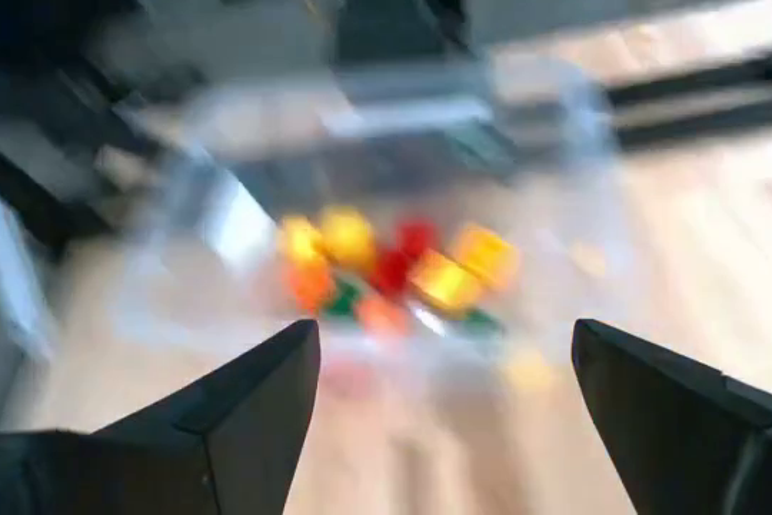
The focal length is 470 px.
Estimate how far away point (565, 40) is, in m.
0.51
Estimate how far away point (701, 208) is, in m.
0.37
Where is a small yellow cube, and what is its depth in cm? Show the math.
Position in the image: (482, 252)
Edge pixels: (473, 274), (499, 237)
Size in pixels = sqrt((499 - 473)^2 + (274 - 237)^2) = 45 px
True size ≈ 3.6 cm
Depth = focal length * true size / size in pixels = 470 * 3.6 / 45 = 37.6 cm
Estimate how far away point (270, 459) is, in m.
0.08
